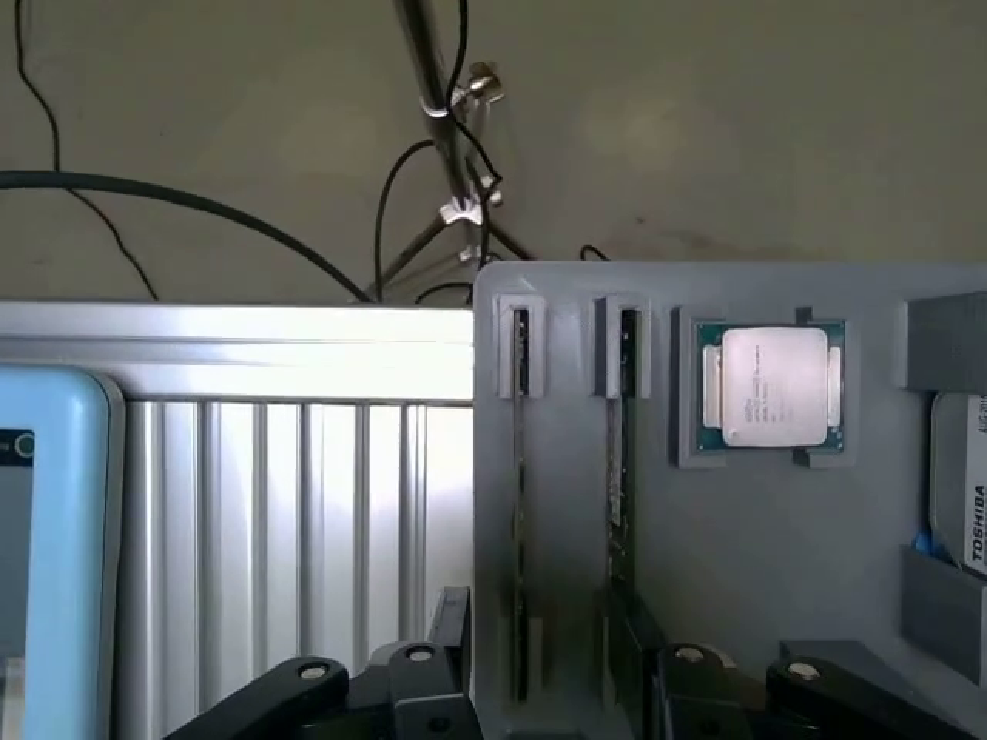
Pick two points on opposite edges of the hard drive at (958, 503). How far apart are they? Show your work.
Real span ≈ 5.9 cm
Endpoints: (958, 393), (958, 565)
Apparent span = 565 − 393 = 172 px
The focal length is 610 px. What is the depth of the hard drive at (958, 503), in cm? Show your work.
Depth = focal length × real span ÷ apparent span = 610 × 5.9 ÷ 172 = 20.9 cm
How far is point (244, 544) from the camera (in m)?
0.236
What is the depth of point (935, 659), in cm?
22.8
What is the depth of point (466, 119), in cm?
42.3
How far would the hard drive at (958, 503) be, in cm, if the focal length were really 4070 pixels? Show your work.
Depth = focal length × real span ÷ apparent span = 4070 × 5.9 ÷ 172 = 139.6 cm
